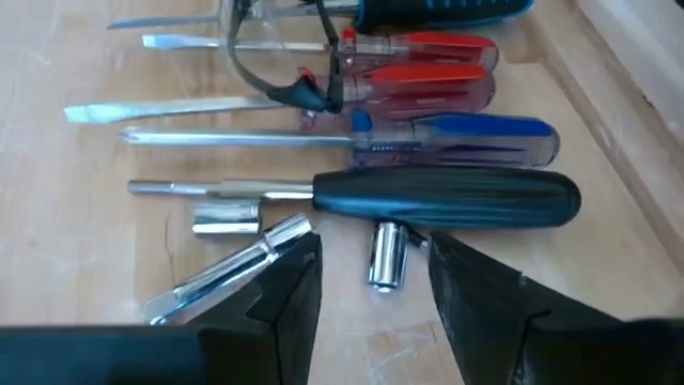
From the camera's view, a person staring at the black handle at pixel column 438, row 197 hears 'look at the small metal socket at pixel column 227, row 217'. Which way do they turn, left or right?
Answer:
left
If you're looking at the small metal socket at pixel column 227, row 217 in the image and want to look at the black handle at pixel column 438, row 197 next, which way do you shift your gaze, right or left?
Answer:
right
